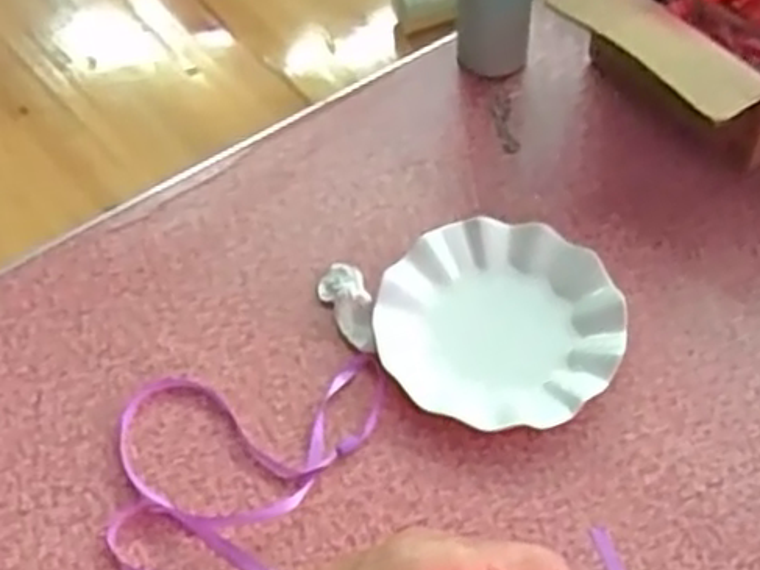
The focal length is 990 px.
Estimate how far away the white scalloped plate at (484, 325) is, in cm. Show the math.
Edges: (372, 325), (627, 325)
True span ≈ 19.3 cm
Span in pixels = 627 − 372 = 255 px
Distance = focal length × true span / span in pixels = 990 × 19.3 / 255 = 74.9 cm
